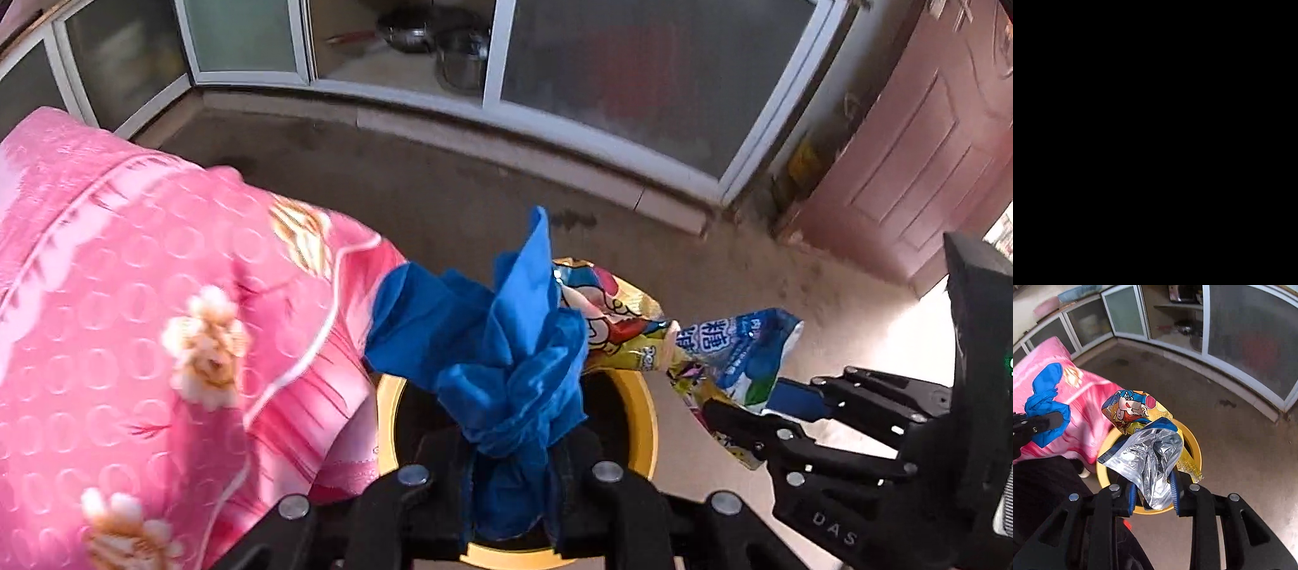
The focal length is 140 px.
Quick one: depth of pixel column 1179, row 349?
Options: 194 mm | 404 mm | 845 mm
845 mm
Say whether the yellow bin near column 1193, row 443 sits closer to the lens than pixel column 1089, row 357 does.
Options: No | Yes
Yes
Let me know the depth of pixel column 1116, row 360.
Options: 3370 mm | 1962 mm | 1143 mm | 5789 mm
1143 mm
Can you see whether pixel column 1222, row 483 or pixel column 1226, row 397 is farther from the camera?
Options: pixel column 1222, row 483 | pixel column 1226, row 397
pixel column 1226, row 397
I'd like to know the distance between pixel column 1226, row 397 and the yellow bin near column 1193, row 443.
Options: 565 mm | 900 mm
565 mm
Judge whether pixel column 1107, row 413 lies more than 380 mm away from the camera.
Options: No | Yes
No
